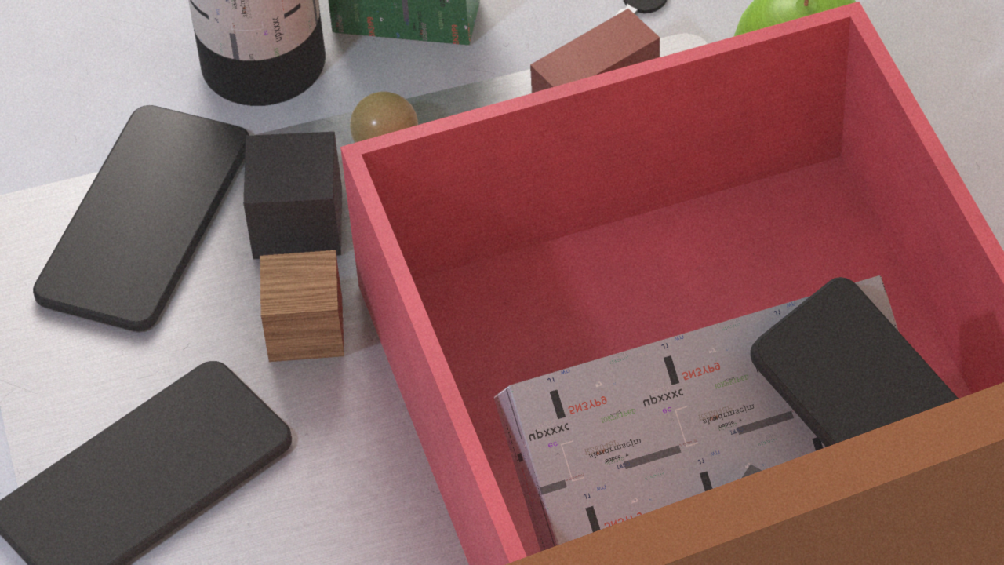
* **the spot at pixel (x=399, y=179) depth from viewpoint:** 1.64 m
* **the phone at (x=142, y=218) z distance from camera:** 1.74 m
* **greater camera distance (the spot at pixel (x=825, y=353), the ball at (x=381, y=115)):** The ball at (x=381, y=115)
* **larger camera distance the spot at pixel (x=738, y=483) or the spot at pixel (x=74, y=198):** The spot at pixel (x=74, y=198)
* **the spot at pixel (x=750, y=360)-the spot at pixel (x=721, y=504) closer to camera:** The spot at pixel (x=721, y=504)
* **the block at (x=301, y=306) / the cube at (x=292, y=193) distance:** 0.07 m
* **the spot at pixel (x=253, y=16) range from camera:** 1.74 m
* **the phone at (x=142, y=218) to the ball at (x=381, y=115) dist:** 0.15 m
